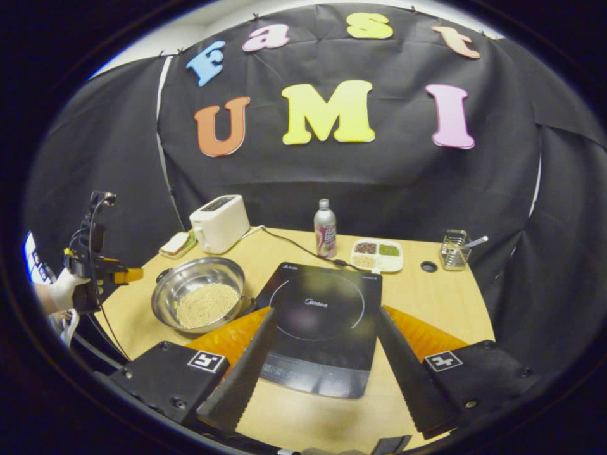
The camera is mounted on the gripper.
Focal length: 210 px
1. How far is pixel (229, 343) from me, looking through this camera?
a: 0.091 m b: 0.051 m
a
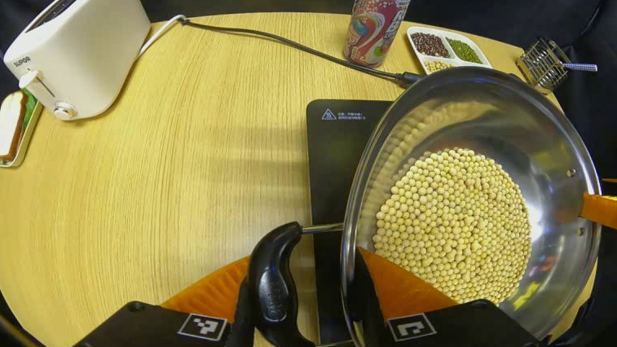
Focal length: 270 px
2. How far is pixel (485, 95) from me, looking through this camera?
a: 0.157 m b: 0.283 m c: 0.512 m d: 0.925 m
a
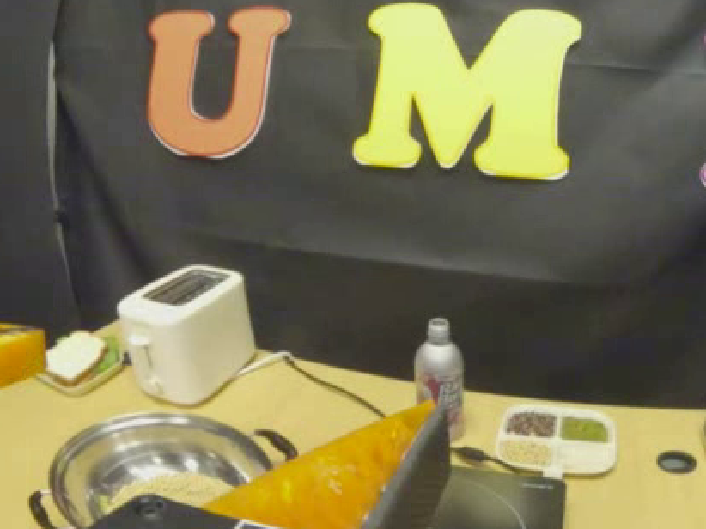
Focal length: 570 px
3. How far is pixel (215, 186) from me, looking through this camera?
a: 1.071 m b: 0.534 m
a
